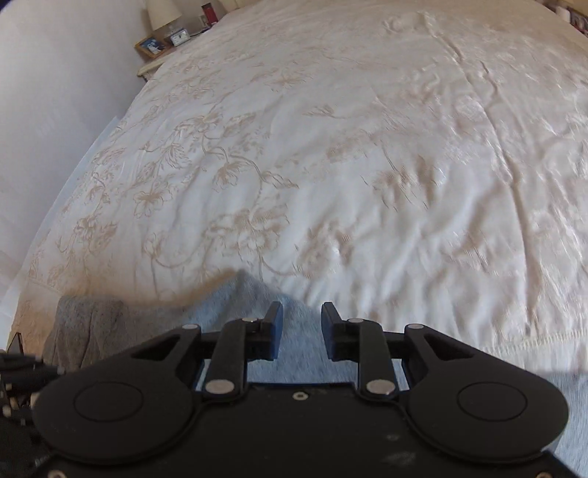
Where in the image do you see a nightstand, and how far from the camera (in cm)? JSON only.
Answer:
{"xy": [150, 67], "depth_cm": 119.8}

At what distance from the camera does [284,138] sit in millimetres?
316

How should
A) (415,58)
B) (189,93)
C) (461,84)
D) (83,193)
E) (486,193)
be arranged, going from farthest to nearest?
(189,93) → (83,193) → (415,58) → (461,84) → (486,193)

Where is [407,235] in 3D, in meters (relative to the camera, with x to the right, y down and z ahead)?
(0.088, -0.006, 0.219)

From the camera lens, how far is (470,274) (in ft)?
0.620

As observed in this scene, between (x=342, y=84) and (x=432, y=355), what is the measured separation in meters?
0.393

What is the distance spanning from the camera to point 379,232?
8.93 inches

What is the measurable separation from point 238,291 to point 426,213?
173 mm

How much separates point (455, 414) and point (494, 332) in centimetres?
16.7

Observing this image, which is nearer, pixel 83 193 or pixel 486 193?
pixel 486 193

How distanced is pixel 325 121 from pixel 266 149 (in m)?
0.079

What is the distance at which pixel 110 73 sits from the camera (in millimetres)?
1049

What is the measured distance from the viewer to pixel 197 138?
14.92 inches

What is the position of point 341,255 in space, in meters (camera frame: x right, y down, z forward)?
(0.032, 0.011, 0.225)

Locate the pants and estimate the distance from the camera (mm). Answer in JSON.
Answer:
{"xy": [234, 304], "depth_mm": 203}

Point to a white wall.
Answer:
(54, 91)

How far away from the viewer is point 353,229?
0.768 feet

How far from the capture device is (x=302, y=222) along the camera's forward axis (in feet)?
0.822

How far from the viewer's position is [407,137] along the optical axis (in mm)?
270

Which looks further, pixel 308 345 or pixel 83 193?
pixel 83 193

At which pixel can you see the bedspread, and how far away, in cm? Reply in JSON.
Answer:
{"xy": [330, 147], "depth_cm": 28.7}
